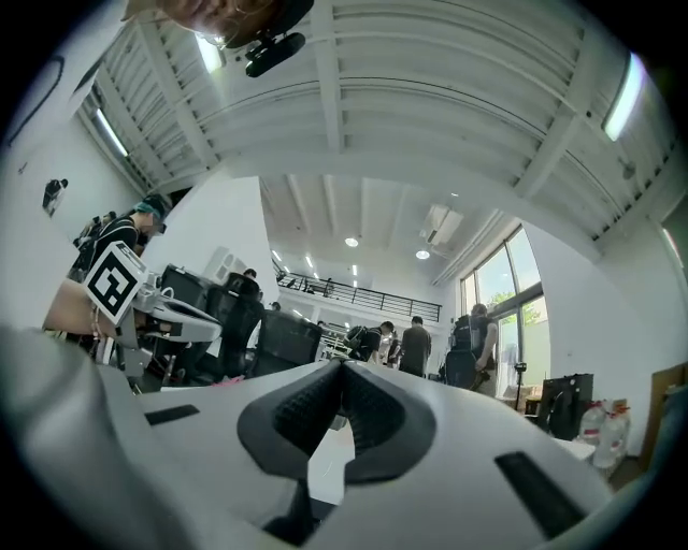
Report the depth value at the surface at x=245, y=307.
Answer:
116 centimeters
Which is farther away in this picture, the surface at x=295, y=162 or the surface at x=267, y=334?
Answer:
The surface at x=295, y=162
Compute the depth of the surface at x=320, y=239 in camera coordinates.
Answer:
759 centimeters
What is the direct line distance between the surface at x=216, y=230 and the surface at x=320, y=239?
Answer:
546 centimeters
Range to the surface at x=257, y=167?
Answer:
155 centimeters
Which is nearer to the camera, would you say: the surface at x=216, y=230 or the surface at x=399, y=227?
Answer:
The surface at x=216, y=230
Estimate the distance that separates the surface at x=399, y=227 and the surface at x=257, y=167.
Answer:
570 centimeters
